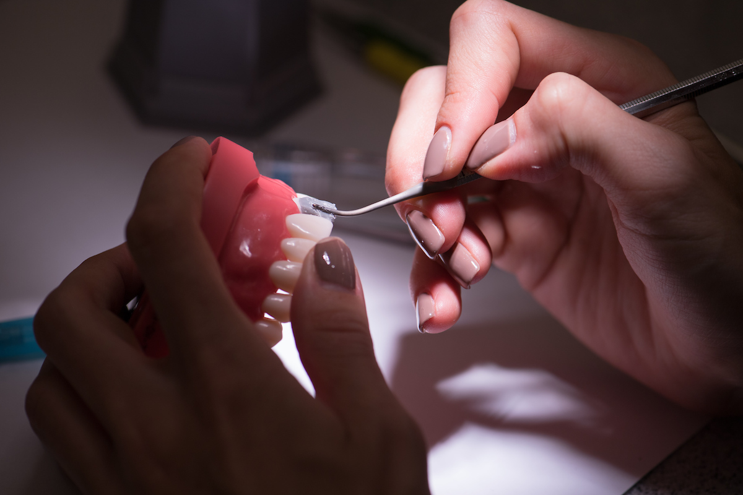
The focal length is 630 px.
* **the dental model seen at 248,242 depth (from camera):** 158 mm
